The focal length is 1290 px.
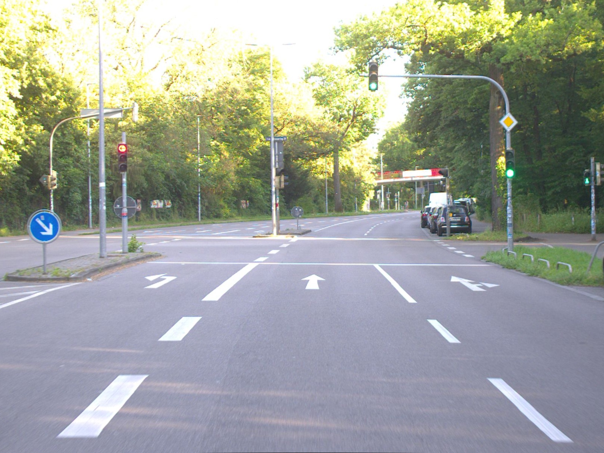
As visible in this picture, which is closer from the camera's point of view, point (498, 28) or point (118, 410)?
point (118, 410)

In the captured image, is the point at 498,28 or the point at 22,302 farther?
the point at 498,28

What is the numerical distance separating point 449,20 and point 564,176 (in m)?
21.5

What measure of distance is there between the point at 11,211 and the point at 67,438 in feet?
185

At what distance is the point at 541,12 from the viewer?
57.0 m

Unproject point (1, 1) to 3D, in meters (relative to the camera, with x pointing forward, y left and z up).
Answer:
(53.19, 12.35, 9.19)

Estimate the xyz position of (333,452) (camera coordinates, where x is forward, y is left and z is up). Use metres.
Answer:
(8.06, -0.19, -1.40)

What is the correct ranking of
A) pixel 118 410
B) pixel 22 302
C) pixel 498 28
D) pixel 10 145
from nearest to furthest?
pixel 118 410 < pixel 22 302 < pixel 498 28 < pixel 10 145

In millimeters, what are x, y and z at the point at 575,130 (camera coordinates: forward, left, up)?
(70578, -14929, 5240)

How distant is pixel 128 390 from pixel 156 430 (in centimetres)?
187

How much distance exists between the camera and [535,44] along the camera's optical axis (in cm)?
4991

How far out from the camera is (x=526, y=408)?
992 centimetres

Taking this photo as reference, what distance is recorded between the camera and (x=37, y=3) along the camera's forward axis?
56.1m

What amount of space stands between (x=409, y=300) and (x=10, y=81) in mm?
39491

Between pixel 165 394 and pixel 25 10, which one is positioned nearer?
pixel 165 394

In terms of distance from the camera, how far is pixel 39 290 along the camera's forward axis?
72.8 ft

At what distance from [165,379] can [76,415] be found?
6.54 feet

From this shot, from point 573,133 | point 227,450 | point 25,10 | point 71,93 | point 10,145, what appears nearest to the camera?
point 227,450

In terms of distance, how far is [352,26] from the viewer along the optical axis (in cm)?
5981

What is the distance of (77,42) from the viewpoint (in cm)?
6926

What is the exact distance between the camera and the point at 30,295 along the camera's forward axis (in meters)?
21.3

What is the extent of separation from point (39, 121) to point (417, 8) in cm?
2285

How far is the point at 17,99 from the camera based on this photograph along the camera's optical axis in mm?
55289
